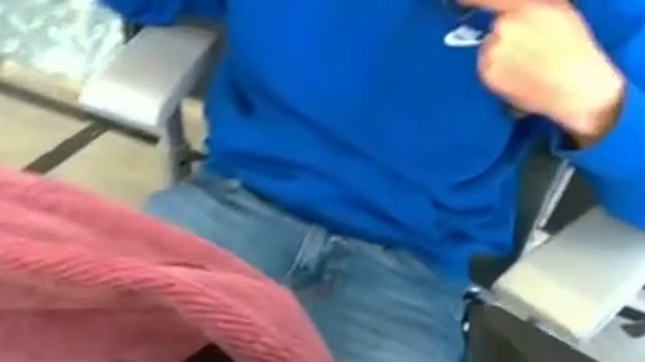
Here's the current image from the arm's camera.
### Compute the depth of the surface at <35, 145> in camera coordinates. Roughly is fine.
186 cm

### Depth ordering question: the surface at <58, 80> in front of the surface at <517, 295> relative to the camera? Answer yes or no.
no

### Of the two, the surface at <477, 28> and the surface at <124, 107>, which is closest to the camera?
the surface at <477, 28>

### What's farther from the viewpoint: the surface at <211, 306> or the surface at <278, 210>?
the surface at <278, 210>

